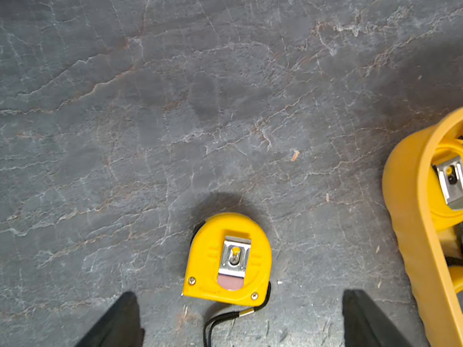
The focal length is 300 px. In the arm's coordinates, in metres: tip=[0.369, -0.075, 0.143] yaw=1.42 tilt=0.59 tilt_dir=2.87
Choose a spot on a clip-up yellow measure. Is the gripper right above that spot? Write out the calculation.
Clip-up yellow measure: pixel (229, 265)
Where the gripper would land: (224, 241)
Offset right in the image ≈ 0.003 m
Offset up in the image ≈ -0.016 m
Image right, in the arm's axes = (cos(yaw), sin(yaw)) = (cos(1.42), sin(1.42)) = (0.150, 0.989)
Image up, in the arm's axes = (-sin(yaw), cos(yaw)) = (-0.989, 0.150)
Move = offset right * image right + offset up * image up = 0.003 * (0.150, 0.989) + (-0.016) * (-0.989, 0.150) = (0.016, 0.001) m
Target = tip + move = (0.369, -0.075) + (0.016, 0.001) = (0.385, -0.074) m
Length of the move = sqrt(0.016^2 + 0.001^2) = 0.016 m
Lined up (within 0.02 m)? 0.016 < 0.02, so yes
